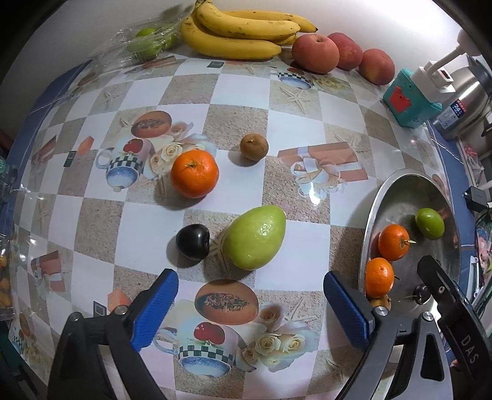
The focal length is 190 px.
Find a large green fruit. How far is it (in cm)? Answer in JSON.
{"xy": [253, 239], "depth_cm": 12.4}
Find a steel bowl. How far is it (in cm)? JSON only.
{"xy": [409, 190], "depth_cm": 16.8}
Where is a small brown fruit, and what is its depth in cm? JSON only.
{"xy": [253, 146], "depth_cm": 15.3}
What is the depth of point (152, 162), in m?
0.17
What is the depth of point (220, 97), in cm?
18.7
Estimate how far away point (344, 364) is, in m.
0.13
